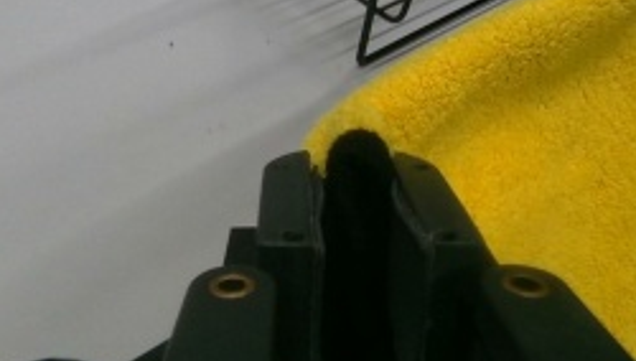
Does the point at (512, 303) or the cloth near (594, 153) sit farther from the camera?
I'd go with the cloth near (594, 153).
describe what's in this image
A black two-jaw gripper is at the edge of a fluffy yellow cloth on a pale grey-white surface, with part of a black wire frame at the top.
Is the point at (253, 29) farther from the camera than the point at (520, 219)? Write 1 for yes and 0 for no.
1
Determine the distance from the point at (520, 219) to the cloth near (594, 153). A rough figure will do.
Roughly 1 inch in a straight line.
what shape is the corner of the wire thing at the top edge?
It's a sharp angled corner, with a curved loop of wire just inside it.
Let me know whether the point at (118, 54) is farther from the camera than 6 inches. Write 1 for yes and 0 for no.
1
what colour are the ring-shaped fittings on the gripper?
They're a brassy gold colour.
